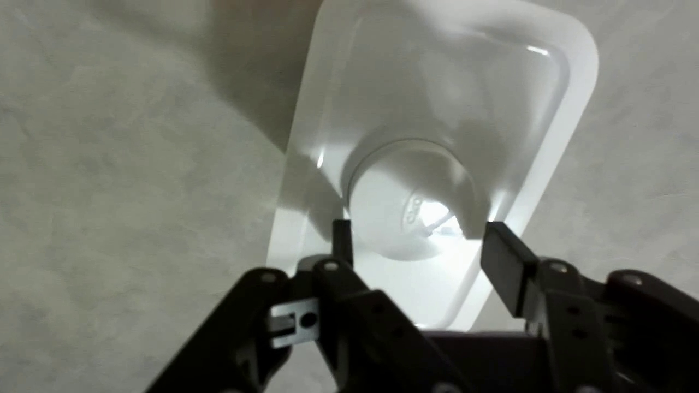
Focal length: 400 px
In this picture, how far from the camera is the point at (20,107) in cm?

About 31.7 cm.

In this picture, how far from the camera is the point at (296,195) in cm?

About 16.8 cm.

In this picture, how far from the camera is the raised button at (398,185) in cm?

About 15.8 cm.

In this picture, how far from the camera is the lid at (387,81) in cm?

About 14.9 cm.

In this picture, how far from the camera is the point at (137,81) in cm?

About 30.8 cm.

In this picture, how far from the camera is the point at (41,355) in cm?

About 43.2 cm.

